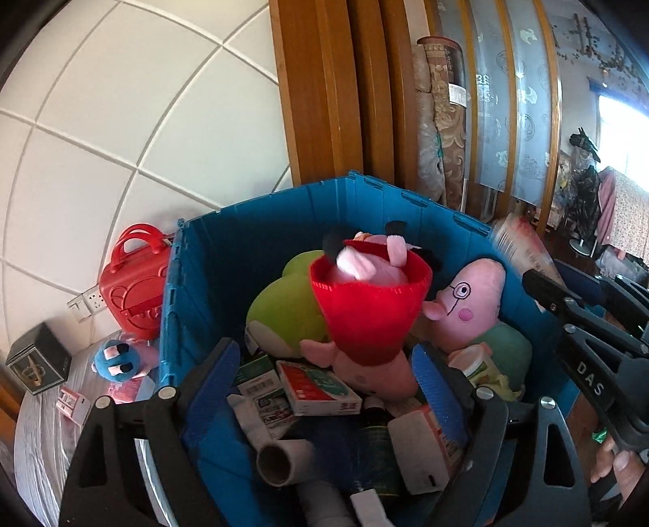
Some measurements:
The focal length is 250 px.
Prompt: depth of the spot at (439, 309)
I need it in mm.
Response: 266 mm

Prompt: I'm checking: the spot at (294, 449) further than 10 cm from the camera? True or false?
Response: True

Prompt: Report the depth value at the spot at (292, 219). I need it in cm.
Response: 53.2 cm

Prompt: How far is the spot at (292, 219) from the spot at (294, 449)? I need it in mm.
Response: 450 mm

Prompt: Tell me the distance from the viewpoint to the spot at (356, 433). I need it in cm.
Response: 19.9 cm

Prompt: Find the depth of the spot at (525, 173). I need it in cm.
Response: 80.0 cm

